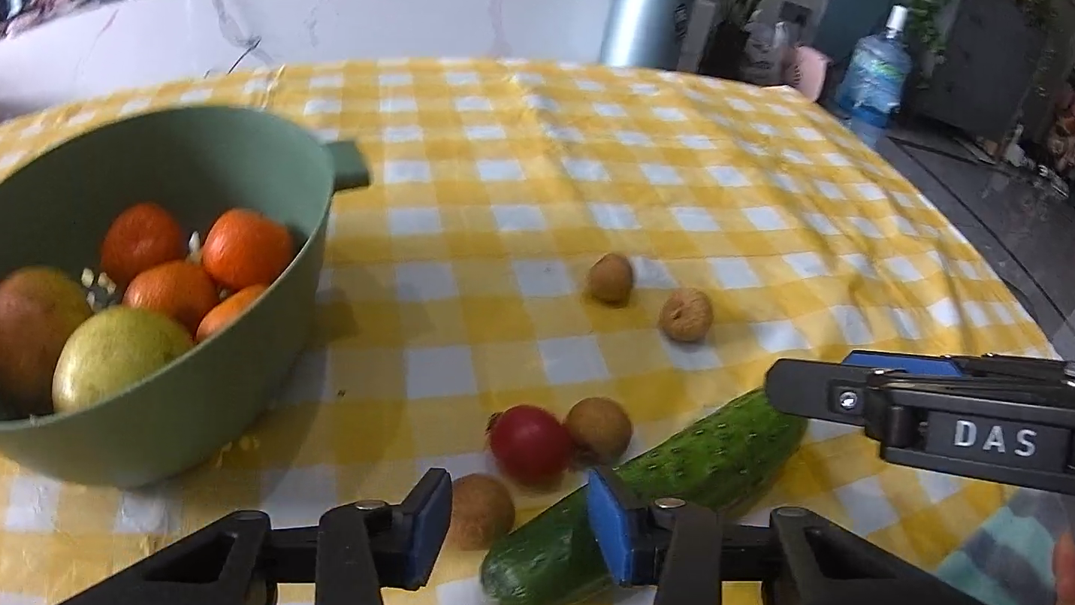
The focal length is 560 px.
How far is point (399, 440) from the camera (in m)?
0.22
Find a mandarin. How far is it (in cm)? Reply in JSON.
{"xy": [247, 250], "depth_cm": 22.0}
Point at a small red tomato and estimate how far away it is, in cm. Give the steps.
Pixel: (531, 443)
Edges: (511, 408), (551, 481)
Size in pixels = sqrt((551 - 511)^2 + (481 - 408)^2) = 83 px
True size ≈ 3.2 cm
Depth = focal length * true size / size in pixels = 560 * 3.2 / 83 = 21.6 cm
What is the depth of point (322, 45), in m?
1.42
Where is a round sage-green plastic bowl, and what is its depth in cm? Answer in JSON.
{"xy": [201, 162], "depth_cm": 24.8}
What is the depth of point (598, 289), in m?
0.29
